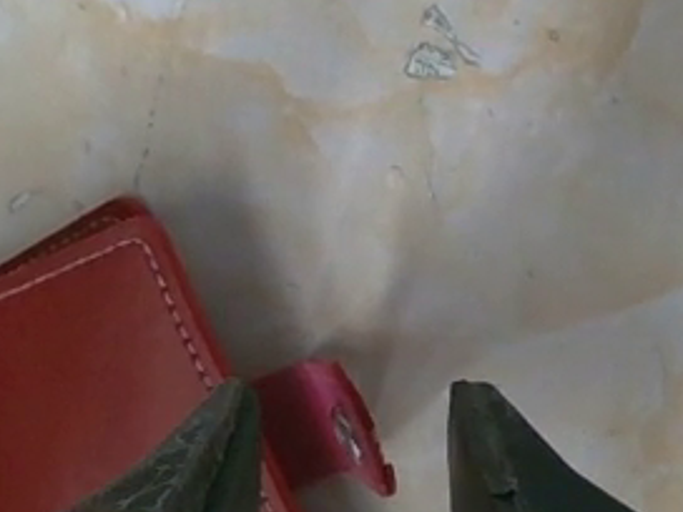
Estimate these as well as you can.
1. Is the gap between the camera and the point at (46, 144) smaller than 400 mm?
yes
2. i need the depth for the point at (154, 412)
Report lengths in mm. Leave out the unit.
183
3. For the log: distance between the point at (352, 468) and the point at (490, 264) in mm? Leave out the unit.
43
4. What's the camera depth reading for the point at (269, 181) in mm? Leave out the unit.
189
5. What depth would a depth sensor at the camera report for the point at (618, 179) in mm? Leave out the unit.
166
